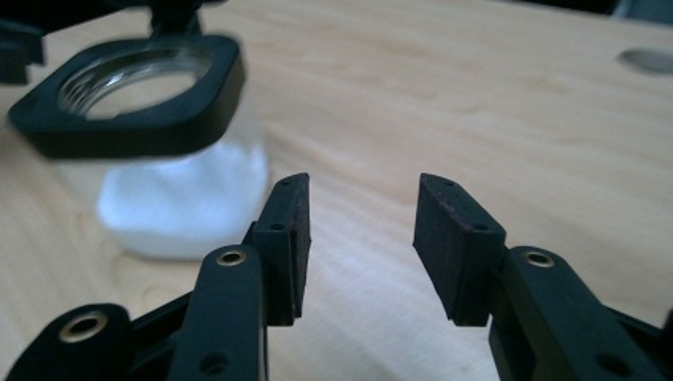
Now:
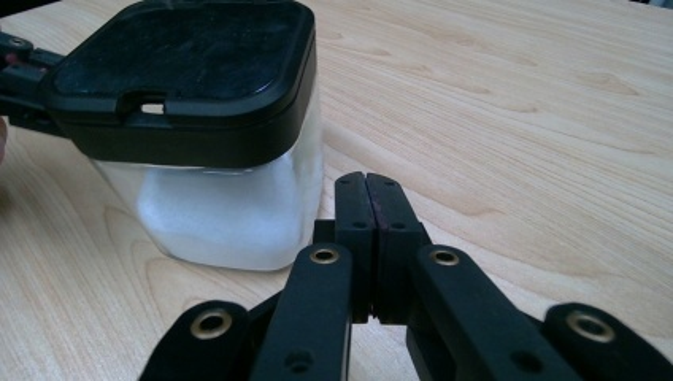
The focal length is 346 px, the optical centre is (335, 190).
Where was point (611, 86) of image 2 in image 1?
[546, 86]
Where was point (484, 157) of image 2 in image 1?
[425, 153]
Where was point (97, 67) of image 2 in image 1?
moved
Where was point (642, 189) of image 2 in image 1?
[564, 173]
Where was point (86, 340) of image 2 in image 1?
hidden
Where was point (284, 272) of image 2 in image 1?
hidden
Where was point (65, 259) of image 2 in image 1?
[39, 260]
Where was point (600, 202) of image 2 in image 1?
[526, 185]
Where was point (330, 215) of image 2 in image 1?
hidden
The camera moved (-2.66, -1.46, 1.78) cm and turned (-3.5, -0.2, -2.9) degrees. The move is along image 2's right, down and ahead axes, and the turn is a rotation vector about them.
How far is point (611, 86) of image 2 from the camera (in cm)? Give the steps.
In image 1: (546, 86)
Lens distortion: small
With the camera's turn undone = (546, 86) rotated by (3.5, 0.2, 2.9) degrees = (557, 73)
Disparity in x = 557 − 611 = -54 px
Pixels from centre = 557 − 335 = 222 px
Depth = (focal length × move right − pixels from centre × move ahead) ÷ disparity = (346 × (-2.66) − 222 × 1.78) ÷ (-54) = (-920.36 − 395.16) ÷ (-54) = -1315.52 ÷ (-54) = 24.4 cm
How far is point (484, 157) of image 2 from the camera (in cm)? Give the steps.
In image 1: (425, 153)
Lens distortion: small
With the camera's turn undone = (425, 153) rotated by (3.5, 0.2, 2.9) degrees = (429, 136)
Disparity in x = 429 − 484 = -55 px
Pixels from centre = 429 − 335 = 94 px
Depth = (focal length × move right − pixels from centre × move ahead) ÷ disparity = (346 × (-2.66) − 94 × 1.78) ÷ (-55) = (-920.36 − 167.32) ÷ (-55) = -1087.68 ÷ (-55) = 19.8 cm
